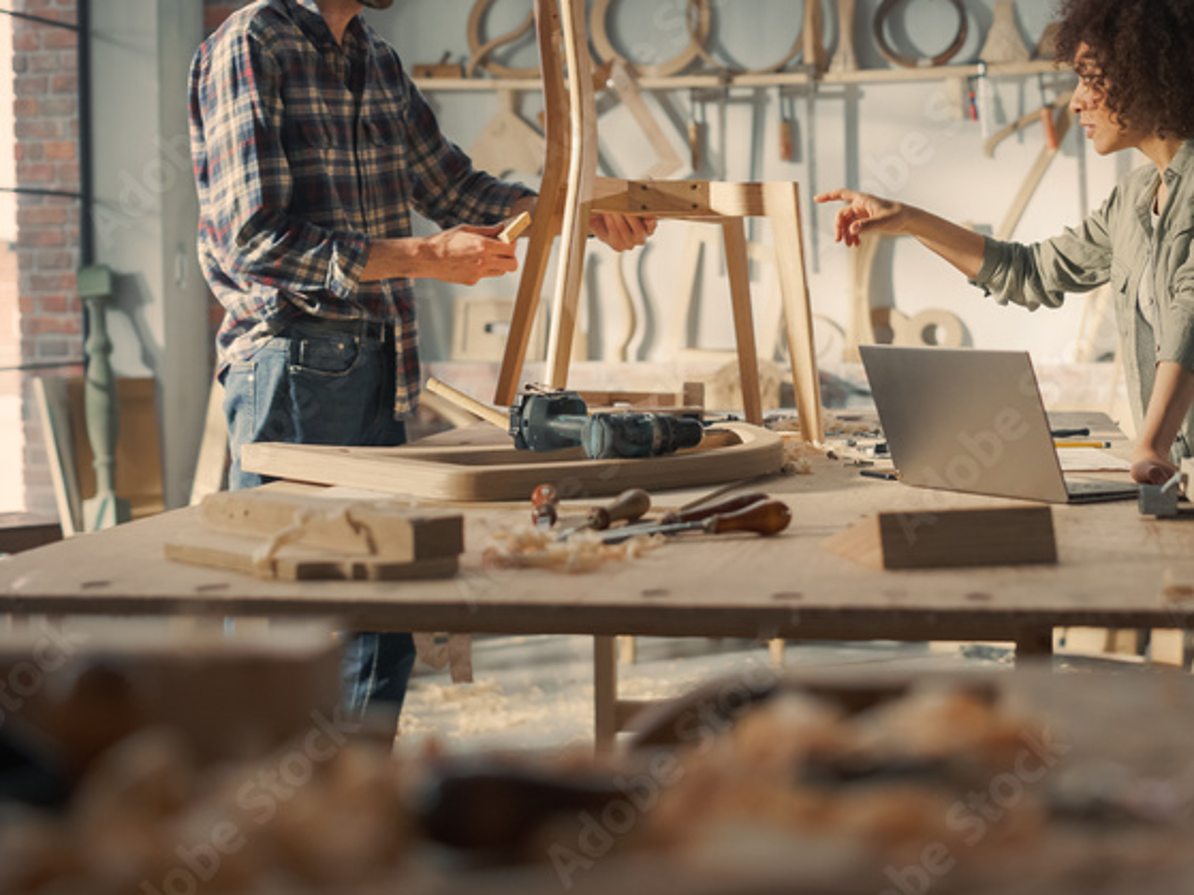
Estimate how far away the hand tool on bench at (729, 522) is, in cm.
178.2
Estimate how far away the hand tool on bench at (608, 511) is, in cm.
181.6
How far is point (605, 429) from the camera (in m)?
2.184
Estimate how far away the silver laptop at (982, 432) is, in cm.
198.5
